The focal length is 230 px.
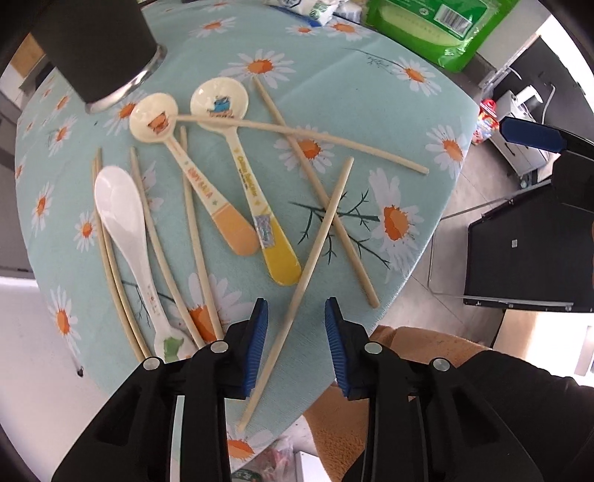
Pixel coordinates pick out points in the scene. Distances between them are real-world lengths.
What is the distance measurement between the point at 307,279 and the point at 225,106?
0.139 meters

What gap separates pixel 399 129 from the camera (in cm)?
15.2

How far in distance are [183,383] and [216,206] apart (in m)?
0.095

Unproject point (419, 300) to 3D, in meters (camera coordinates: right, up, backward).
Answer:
(0.610, -0.265, -1.023)

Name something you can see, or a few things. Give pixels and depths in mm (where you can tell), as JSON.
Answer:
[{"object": "daisy tablecloth", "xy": [353, 85], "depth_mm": 156}, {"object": "black utensil holder", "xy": [92, 44]}, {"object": "black chair", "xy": [526, 252]}]

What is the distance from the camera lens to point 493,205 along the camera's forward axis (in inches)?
43.95

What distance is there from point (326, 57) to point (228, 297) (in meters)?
0.224

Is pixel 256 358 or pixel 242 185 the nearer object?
pixel 256 358

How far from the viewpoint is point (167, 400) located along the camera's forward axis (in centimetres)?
5.9

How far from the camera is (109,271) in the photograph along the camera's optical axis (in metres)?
0.122

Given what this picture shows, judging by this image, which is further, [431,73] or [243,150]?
[431,73]

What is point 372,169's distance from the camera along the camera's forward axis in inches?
5.70

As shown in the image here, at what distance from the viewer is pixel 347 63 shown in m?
0.161

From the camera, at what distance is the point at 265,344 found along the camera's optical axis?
0.126 m

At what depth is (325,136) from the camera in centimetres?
14.6

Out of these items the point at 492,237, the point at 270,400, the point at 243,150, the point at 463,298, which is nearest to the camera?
the point at 270,400

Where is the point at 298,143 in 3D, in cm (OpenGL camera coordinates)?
(0.0, 7.1, -14.4)

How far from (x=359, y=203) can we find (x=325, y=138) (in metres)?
0.052
